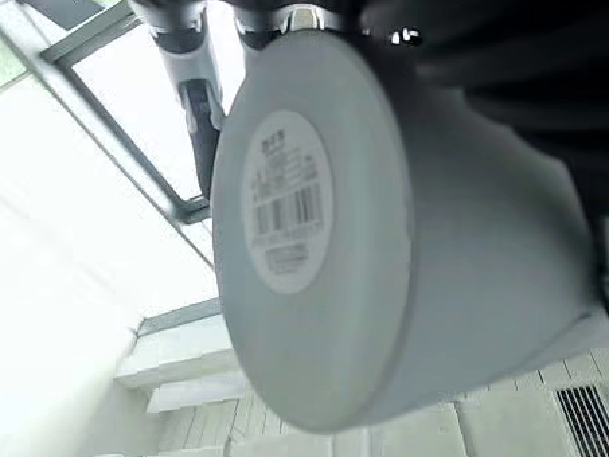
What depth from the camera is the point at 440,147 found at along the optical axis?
0.068m

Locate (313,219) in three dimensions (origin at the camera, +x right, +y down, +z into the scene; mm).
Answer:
(2, -2, 83)

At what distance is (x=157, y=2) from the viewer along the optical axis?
92 mm

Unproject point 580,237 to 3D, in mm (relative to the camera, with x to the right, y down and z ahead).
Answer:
(53, 2, 76)

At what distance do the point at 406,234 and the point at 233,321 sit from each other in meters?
0.063

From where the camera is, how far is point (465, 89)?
0.060m

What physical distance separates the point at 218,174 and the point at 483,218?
72 millimetres

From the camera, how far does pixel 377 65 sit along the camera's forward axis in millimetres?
70

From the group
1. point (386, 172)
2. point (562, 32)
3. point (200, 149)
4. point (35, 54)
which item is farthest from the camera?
point (35, 54)

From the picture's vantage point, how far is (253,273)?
10.2cm

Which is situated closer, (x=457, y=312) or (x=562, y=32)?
(x=562, y=32)

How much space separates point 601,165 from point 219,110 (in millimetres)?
114

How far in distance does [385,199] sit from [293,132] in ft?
0.094

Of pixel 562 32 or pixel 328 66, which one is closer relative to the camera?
pixel 562 32

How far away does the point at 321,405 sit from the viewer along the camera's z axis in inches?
3.25

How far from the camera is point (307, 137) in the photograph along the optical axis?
0.084 metres

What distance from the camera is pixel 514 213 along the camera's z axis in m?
0.072

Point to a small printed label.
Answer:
(282, 203)
